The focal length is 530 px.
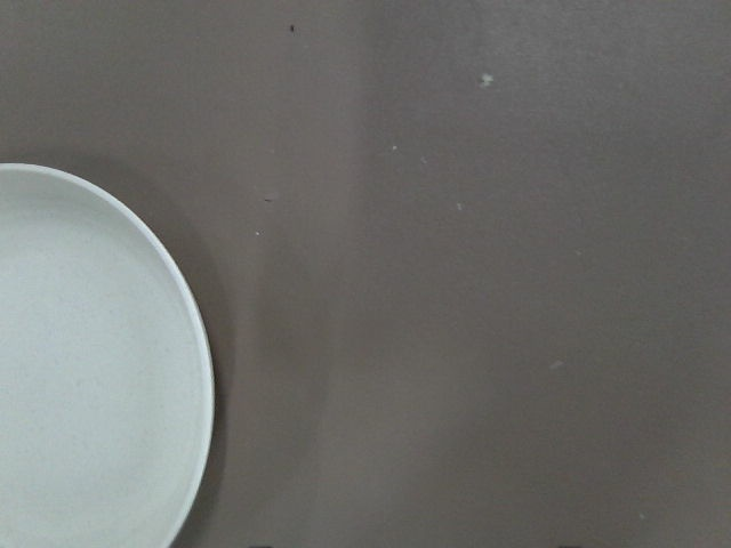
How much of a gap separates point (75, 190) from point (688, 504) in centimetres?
28.7

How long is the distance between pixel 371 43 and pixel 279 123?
0.05 metres

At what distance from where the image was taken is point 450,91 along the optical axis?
0.22m

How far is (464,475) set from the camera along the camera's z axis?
0.22 meters

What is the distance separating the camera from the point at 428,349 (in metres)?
0.22

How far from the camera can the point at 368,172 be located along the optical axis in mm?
227

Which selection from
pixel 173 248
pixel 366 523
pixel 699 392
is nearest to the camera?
pixel 699 392

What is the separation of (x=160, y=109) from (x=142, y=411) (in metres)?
0.14

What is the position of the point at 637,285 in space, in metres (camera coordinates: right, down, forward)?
(0.106, 0.005, 0.206)

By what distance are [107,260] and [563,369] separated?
0.686ft

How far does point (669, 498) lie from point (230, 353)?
0.19m

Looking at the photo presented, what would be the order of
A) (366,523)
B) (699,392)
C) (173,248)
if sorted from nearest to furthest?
(699,392), (366,523), (173,248)

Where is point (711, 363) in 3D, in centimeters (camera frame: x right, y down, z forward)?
(13.1, 3.5, 20.0)

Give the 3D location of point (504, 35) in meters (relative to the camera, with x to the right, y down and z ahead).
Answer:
(0.056, -0.097, 0.216)

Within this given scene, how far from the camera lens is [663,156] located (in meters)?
0.20

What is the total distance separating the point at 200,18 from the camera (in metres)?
0.24

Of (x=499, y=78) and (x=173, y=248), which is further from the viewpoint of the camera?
(x=173, y=248)

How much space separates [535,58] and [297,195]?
114 mm

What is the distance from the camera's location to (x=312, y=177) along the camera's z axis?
0.23 m

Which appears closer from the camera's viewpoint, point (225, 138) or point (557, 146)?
point (557, 146)

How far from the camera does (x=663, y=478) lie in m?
0.20

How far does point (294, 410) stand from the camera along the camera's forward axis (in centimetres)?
23.4

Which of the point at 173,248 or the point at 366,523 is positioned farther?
the point at 173,248
